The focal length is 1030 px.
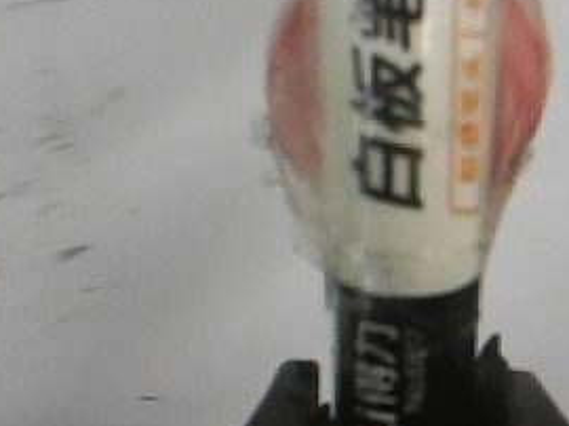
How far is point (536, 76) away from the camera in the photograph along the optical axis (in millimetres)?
106

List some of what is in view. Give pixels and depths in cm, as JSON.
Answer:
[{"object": "black whiteboard marker", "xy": [407, 171], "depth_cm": 9.6}]

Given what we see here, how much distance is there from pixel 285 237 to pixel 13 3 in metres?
0.09

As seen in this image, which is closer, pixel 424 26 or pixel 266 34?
pixel 424 26

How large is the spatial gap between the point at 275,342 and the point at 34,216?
7.9 centimetres

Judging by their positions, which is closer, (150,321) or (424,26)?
(424,26)

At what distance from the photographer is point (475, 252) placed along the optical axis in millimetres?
102

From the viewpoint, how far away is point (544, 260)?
11.69 inches

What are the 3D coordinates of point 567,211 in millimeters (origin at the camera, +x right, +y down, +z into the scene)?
(80, 0, 287)

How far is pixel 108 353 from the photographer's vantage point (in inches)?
10.59

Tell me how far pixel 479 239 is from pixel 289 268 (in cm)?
16.9

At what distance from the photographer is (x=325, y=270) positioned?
10.8cm

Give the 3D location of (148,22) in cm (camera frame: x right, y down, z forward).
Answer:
(-2.7, -3.9, 21.5)

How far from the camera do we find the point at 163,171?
239 millimetres

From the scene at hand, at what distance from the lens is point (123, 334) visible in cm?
26.6

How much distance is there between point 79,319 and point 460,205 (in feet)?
0.58

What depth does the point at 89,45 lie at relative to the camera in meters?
0.21

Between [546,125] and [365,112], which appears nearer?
[365,112]
